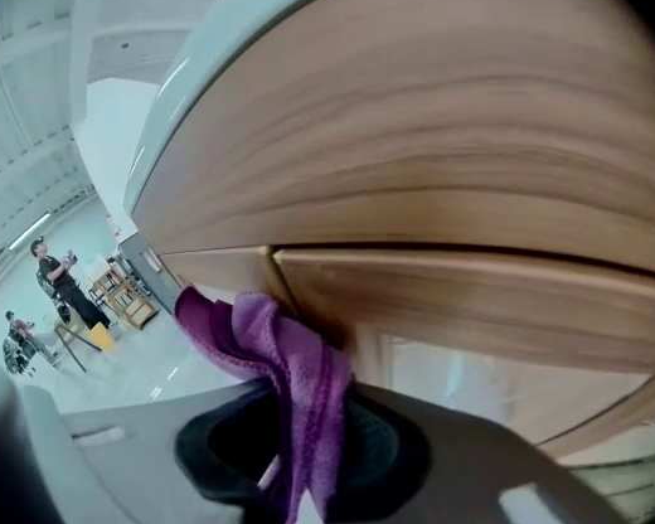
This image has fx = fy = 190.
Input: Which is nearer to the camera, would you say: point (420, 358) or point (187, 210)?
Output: Point (420, 358).
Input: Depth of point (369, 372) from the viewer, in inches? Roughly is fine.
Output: 5 inches.
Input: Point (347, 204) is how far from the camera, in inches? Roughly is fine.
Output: 3 inches.
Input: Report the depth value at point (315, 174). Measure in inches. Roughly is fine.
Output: 3 inches.
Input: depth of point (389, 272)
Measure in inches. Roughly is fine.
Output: 3 inches.
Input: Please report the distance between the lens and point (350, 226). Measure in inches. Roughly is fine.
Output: 3 inches.
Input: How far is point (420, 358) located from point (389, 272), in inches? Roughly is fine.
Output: 3 inches.
